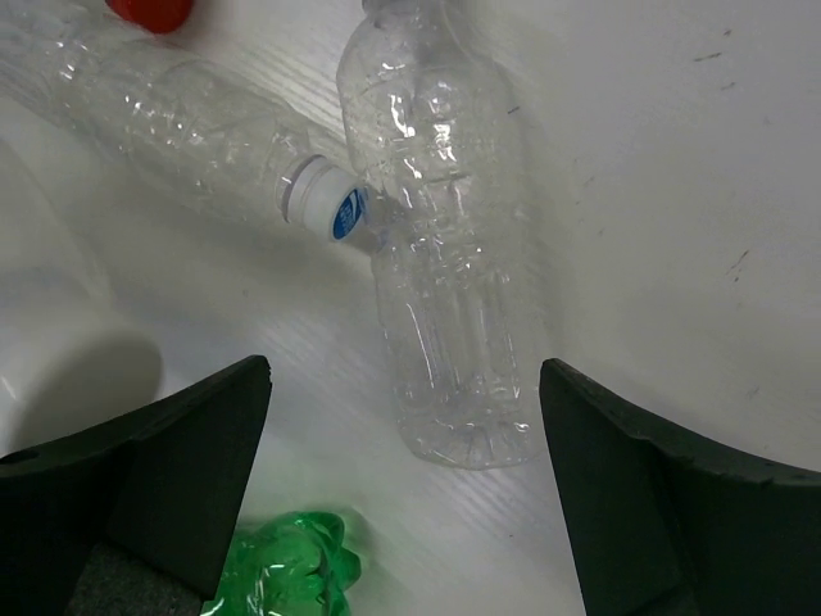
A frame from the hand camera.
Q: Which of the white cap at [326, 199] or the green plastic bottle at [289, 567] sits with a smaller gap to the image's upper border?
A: the white cap
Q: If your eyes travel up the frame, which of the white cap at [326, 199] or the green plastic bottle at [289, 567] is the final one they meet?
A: the white cap
